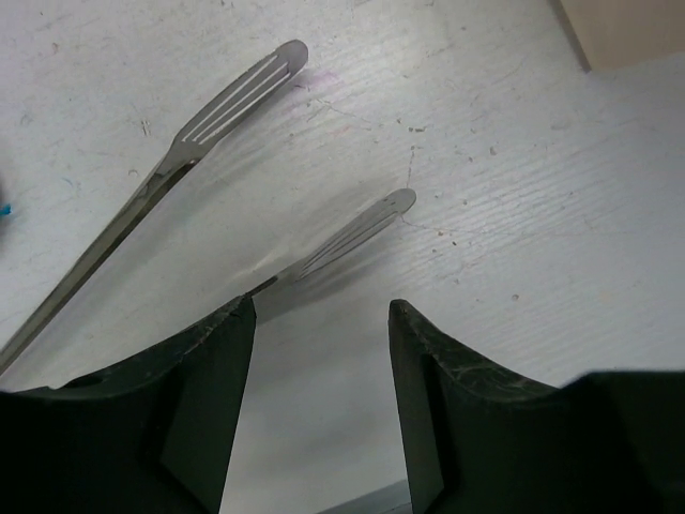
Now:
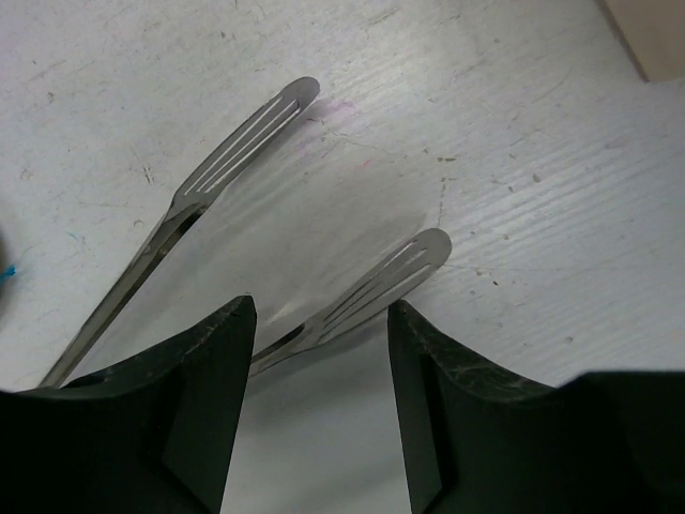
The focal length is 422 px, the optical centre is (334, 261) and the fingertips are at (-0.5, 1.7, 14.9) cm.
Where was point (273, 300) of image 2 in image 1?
[256, 250]
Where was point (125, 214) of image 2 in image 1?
[121, 164]
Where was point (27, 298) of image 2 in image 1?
[19, 239]
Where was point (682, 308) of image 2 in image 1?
[609, 273]
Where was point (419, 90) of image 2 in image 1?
[395, 67]
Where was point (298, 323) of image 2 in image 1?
[278, 272]
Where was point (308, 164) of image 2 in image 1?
[294, 127]
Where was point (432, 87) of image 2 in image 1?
[407, 65]
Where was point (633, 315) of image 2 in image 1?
[569, 277]
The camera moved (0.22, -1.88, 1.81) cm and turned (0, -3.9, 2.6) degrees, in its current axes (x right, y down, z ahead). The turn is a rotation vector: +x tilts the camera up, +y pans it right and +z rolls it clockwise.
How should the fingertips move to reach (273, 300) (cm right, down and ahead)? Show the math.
Same point in image 1: (256, 250)
Lens distortion: small
With the camera's turn undone = (256, 250) rotated by (0, 3.9, -2.6) degrees = (285, 253)
Parallax in y = 253 − 300 = -47 px
Pixels from centre = 253 − 261 = -8 px
Depth = (focal length × move down − pixels from centre × move ahead) ÷ parallax = (422 × (-1.88) − (-8) × 1.81) ÷ (-47) = (-793.36 − (-14.48)) ÷ (-47) = -778.88 ÷ (-47) = 16.6 cm
Right of the camera = (x − centre x) × depth ÷ focal length = (273 − 334) × 16.6 ÷ 422 = -2.4 cm
Down from the camera = (y − centre y) × depth ÷ focal length = (300 − 261) × 16.6 ÷ 422 = 1.5 cm
From the fingertips = (right, down, depth) − fingertips = (-2.4, 1.5, 16.6) − (-0.5, 1.7, 14.9) = (-1.9, -0.2, 1.7) cm
Between the fingers? maybe
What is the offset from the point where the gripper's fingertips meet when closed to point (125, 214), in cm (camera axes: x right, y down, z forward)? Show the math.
Same point in image 1: (121, 164)
Lens distortion: small
With the camera's turn undone = (121, 164) rotated by (0, 3.9, -2.6) degrees = (152, 176)
Parallax in y = 176 − 214 = -38 px
Pixels from centre = 176 − 261 = -85 px
Depth = (focal length × move down − pixels from centre × move ahead) ÷ parallax = (422 × (-1.88) − (-85) × 1.81) ÷ (-38) = (-793.36 − (-153.85)) ÷ (-38) = -639.51 ÷ (-38) = 16.8 cm
Right of the camera = (x − centre x) × depth ÷ focal length = (125 − 334) × 16.8 ÷ 422 = -8.3 cm
Down from the camera = (y − centre y) × depth ÷ focal length = (214 − 261) × 16.8 ÷ 422 = -1.9 cm
From the fingertips = (right, down, depth) − fingertips = (-8.3, -1.9, 16.8) − (-0.5, 1.7, 14.9) = (-7.8, -3.6, 1.9) cm
Between the fingers? no
